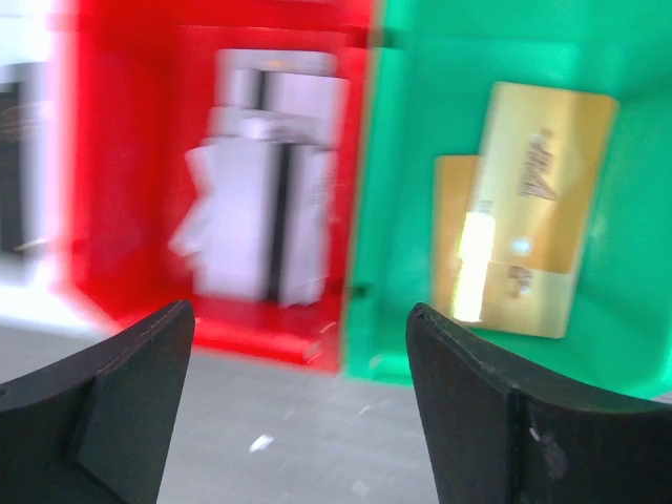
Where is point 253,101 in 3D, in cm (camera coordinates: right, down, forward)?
(-4.3, -7.8, 23.5)

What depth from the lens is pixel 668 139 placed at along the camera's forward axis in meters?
0.177

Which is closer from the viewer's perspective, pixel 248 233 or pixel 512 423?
pixel 512 423

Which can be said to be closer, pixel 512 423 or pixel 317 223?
pixel 512 423

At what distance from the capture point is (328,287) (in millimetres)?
243

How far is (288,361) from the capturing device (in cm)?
20.8

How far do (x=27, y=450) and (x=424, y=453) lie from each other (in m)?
0.231

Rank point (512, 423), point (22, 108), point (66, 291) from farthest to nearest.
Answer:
1. point (22, 108)
2. point (66, 291)
3. point (512, 423)

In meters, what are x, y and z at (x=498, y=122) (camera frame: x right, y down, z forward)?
(0.078, -0.062, 0.224)

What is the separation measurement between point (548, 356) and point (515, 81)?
131mm

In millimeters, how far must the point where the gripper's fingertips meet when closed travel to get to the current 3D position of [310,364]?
66

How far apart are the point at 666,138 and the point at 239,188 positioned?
18.6 centimetres

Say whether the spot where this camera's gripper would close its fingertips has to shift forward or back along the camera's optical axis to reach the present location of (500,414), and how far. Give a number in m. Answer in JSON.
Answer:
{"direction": "back", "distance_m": 0.067}

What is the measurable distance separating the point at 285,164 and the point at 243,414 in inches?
5.75

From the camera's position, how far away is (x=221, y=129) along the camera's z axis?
239 millimetres

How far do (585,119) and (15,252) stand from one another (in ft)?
1.049

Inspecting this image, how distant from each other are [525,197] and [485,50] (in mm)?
73

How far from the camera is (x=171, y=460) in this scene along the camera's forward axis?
272mm

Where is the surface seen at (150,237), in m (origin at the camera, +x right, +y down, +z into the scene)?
(-0.097, -0.007, 0.232)

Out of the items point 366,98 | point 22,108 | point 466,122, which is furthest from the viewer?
point 22,108

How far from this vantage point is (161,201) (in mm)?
239

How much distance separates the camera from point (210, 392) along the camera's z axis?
26.2 centimetres

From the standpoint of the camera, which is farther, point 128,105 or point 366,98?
point 128,105

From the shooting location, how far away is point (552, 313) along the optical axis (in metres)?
0.231

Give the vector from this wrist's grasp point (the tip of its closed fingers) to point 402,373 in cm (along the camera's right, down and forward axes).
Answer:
(4.2, 3.3, 5.2)

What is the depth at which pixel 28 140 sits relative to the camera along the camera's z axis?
9.89 inches

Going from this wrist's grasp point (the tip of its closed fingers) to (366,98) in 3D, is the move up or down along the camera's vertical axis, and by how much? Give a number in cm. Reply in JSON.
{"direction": "up", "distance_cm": 7.2}
